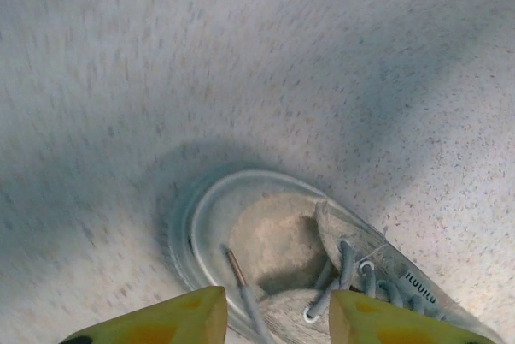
Query: Does the end effector need a leftward or rightward shift to align with the sneaker?
Result: right
Query: how far do I still have to push forward to be even with the sneaker
Result: roughly 0.088 meters
